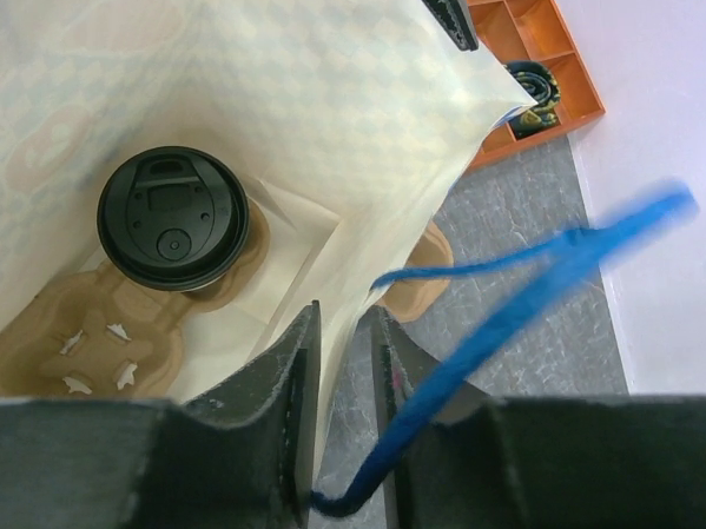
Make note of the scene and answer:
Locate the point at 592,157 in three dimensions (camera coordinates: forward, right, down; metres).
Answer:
(0.602, 0.315, -0.141)

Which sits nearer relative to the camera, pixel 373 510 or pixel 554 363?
pixel 373 510

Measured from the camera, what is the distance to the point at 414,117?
0.24 meters

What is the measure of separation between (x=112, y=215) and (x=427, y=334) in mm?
315

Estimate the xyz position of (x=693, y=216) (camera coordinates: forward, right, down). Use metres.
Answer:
(0.503, 0.375, -0.053)

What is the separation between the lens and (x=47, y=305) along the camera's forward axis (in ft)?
1.02

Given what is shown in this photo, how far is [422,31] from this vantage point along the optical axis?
193 millimetres

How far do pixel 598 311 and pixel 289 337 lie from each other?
563mm

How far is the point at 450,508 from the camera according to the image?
5.7cm

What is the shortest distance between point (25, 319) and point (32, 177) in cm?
13.7

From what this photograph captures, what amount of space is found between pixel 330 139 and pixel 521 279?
0.34 metres

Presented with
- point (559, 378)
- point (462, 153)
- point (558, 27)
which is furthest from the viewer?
point (558, 27)

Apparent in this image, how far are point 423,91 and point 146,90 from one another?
6.09 inches

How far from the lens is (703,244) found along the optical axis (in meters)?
0.50

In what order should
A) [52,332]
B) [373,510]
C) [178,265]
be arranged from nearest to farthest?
[178,265]
[52,332]
[373,510]

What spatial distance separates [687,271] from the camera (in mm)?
513

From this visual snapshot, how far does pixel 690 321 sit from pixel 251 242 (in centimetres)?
49.2

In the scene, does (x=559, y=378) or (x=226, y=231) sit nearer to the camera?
(x=226, y=231)

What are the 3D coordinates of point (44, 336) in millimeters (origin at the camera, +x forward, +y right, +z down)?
(316, -214, 50)

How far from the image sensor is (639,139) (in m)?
0.55

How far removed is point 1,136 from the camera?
7.11 inches

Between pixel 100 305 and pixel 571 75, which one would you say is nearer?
pixel 100 305

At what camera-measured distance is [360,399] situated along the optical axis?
0.43 m
